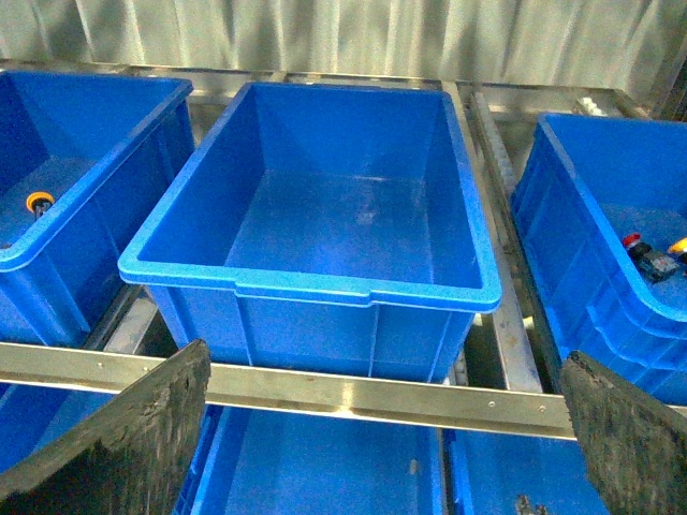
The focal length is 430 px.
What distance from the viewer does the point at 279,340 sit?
448 millimetres

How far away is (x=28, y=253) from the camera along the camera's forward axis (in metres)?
0.401

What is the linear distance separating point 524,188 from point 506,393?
35.5cm

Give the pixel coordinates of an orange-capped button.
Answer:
(40, 203)

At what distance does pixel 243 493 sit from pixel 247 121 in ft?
2.165

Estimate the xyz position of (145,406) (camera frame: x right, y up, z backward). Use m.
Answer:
(-0.035, -0.025, -0.076)

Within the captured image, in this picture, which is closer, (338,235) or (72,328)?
(72,328)

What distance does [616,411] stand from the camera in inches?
3.20

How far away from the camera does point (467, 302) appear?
365mm

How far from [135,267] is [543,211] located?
0.520 meters

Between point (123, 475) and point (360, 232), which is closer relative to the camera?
point (123, 475)

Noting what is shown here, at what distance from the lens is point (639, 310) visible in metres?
0.372

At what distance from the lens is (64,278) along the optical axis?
0.468 m

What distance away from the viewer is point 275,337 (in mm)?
445

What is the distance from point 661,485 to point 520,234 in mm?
614

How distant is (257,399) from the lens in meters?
0.478

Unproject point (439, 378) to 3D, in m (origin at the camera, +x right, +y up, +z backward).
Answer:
(0.109, -0.129, -0.483)

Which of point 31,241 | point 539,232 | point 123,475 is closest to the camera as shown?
point 123,475
